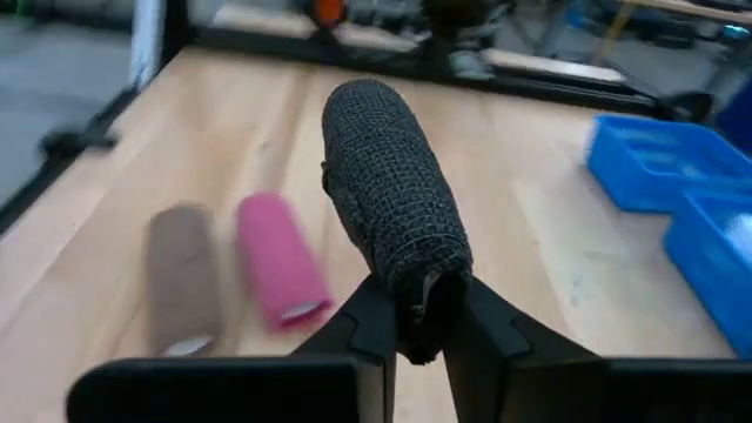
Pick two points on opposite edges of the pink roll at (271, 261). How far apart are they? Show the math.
Physical span ~ 4.6 cm
Endpoints: (246, 273), (307, 246)
Span in the image = sqrt((307 - 246)**2 + (273 - 246)**2) = 67 px
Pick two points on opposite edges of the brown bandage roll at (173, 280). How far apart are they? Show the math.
Physical span ~ 4.3 cm
Endpoints: (148, 282), (217, 278)
Span in the image = sqrt((217 - 148)**2 + (282 - 278)**2) = 69 px
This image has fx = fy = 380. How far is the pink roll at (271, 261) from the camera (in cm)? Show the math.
Depth = focal length * physical span / span in the image = 380 * 4.6 / 67 = 26.1 cm
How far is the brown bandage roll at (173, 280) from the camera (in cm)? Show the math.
Depth = focal length * physical span / span in the image = 380 * 4.3 / 69 = 23.7 cm
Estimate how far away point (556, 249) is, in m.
0.347
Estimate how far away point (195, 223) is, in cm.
24.3
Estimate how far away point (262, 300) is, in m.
0.231
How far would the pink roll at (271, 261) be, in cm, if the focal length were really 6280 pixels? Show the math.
Depth = focal length * physical span / span in the image = 6280 * 4.6 / 67 = 431.2 cm
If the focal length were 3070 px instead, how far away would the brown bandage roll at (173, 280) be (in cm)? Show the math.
Depth = focal length * physical span / span in the image = 3070 * 4.3 / 69 = 191.3 cm
